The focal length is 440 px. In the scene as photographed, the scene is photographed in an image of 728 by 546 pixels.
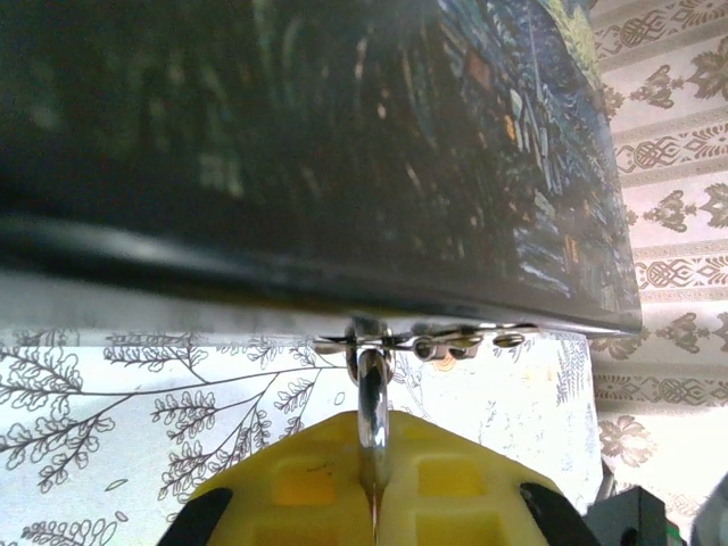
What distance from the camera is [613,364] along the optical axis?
1.835 ft

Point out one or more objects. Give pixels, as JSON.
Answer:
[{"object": "metal hasp", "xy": [423, 339]}]

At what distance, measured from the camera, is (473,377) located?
26.8 cm

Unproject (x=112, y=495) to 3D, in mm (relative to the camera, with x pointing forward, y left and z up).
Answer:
(105, 62, -53)

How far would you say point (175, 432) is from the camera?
0.119m

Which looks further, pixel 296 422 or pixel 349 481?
pixel 296 422

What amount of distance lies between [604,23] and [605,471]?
1.822 ft

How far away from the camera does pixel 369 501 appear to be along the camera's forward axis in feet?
0.198

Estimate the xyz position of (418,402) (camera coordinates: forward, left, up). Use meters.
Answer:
(0.216, -0.024, -0.063)

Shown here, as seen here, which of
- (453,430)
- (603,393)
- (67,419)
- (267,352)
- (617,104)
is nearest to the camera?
(67,419)

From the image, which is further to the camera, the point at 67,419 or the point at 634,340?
the point at 634,340

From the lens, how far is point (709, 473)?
51.2 centimetres

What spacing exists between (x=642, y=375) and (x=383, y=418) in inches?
23.22

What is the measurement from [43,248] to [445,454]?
2.50 inches

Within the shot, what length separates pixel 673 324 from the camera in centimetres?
51.5

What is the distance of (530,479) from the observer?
64 millimetres

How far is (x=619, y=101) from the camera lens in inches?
20.61

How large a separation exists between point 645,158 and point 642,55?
118 millimetres
